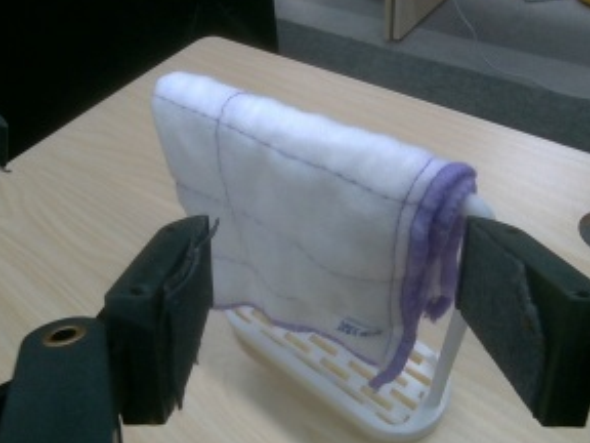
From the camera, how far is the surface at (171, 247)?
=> 0.084 meters
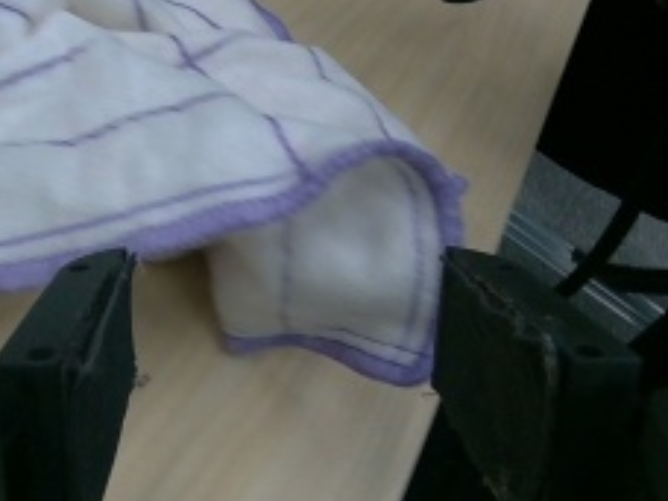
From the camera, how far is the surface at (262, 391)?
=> 0.185 meters
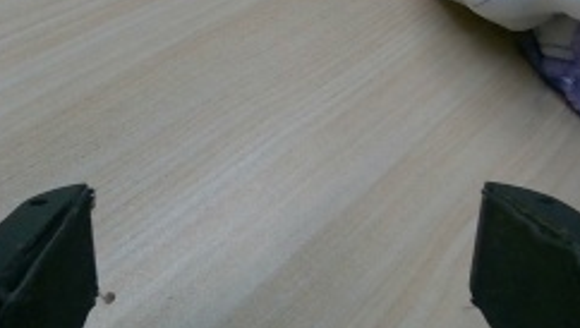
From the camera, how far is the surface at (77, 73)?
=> 0.162 meters
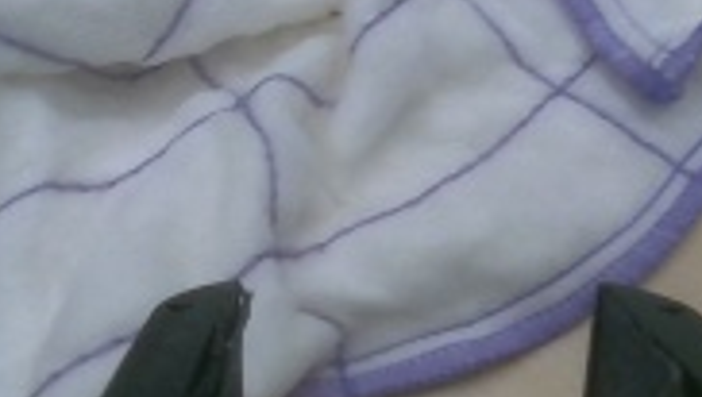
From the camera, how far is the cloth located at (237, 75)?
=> 0.195 meters
